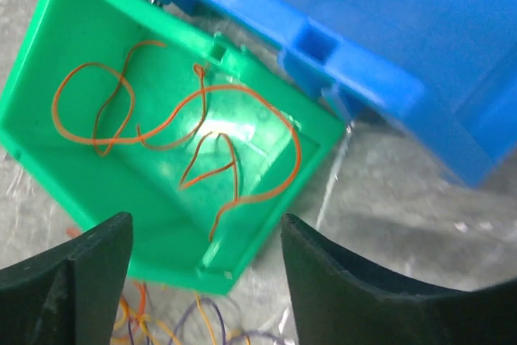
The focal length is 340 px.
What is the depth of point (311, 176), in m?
0.207
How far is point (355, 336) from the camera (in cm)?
7.0
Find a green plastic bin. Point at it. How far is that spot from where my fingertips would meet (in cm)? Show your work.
Where the fingertips would meet: at (204, 219), depth: about 14.9 cm
Green plastic bin: at (87, 27), depth: about 21.5 cm
Ahead = object depth - fingertip depth = 21.5 - 14.9 = 6.6 cm
Right of the fingertips: about -7.8 cm
Down from the fingertips: about -11.5 cm
Distance = sqrt(ahead^2 + right^2 + down^2) = sqrt(6.6^2 + (-7.8)^2 + (-11.5)^2) = 15.4 cm
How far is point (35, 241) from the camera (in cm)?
31.8
